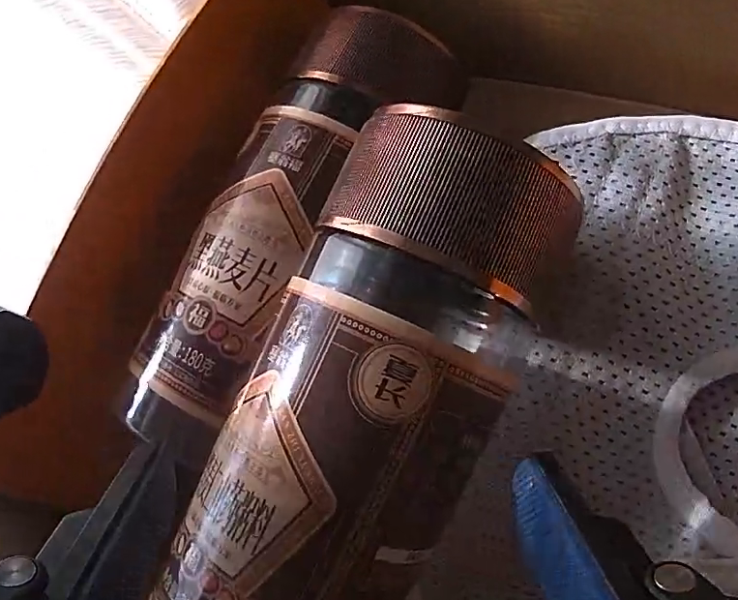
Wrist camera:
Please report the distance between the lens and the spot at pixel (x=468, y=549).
roughly 6.7 inches
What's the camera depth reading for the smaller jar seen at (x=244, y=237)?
roughly 5.9 inches
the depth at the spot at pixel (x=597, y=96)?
roughly 8.4 inches
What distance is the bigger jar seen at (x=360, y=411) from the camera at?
roughly 4.1 inches
